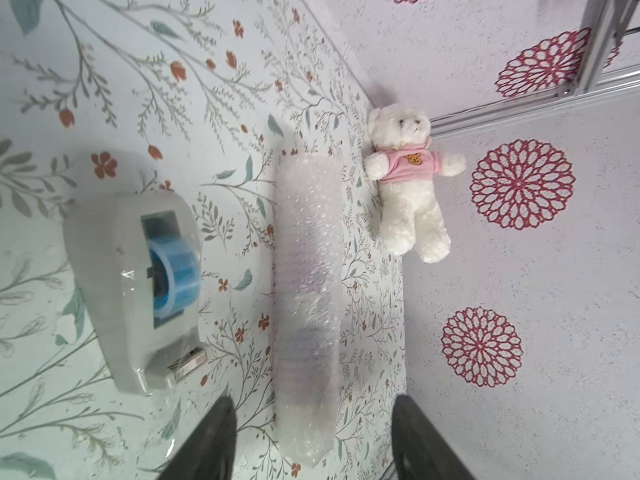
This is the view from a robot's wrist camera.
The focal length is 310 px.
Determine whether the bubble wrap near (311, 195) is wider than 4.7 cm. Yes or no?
Yes

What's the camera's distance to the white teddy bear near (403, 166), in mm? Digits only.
607

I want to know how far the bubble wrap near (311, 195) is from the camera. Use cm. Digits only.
31.7

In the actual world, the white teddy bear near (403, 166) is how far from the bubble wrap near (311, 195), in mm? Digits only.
350

